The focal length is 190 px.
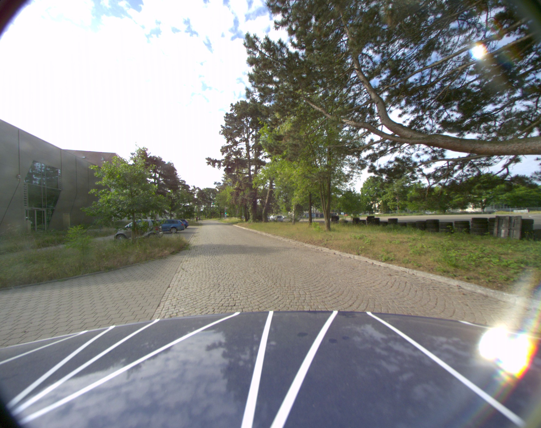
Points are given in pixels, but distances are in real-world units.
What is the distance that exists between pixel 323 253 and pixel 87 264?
8.49 metres

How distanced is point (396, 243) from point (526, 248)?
13.3 feet

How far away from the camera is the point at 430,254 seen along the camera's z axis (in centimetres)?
644

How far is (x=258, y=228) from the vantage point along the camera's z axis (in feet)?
69.3

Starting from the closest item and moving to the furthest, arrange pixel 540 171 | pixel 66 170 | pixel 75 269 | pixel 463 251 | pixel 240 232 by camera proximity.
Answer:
pixel 75 269 < pixel 463 251 < pixel 540 171 < pixel 240 232 < pixel 66 170

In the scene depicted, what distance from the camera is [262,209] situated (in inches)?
1486

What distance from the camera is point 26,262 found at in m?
5.45

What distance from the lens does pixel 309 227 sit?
16501 millimetres

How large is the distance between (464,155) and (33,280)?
12397mm

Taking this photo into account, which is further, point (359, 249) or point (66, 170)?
point (66, 170)

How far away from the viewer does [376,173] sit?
37.3 ft

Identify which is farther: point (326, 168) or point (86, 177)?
point (86, 177)

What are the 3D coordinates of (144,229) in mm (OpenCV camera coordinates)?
(-7204, 758, 10738)

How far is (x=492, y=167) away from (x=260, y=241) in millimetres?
12494

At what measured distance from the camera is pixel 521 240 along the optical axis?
28.3 ft

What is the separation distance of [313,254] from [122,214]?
9.71m

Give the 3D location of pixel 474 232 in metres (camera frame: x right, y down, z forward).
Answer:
(10.78, 0.86, 10.07)

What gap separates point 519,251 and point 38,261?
14596 millimetres

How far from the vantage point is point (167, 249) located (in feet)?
30.3

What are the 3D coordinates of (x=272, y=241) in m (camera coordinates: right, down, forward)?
(0.08, 1.69, 12.68)

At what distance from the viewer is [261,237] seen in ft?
50.0

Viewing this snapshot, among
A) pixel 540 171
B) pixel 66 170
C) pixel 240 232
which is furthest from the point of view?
pixel 66 170

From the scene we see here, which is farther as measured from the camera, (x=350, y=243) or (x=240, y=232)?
(x=240, y=232)
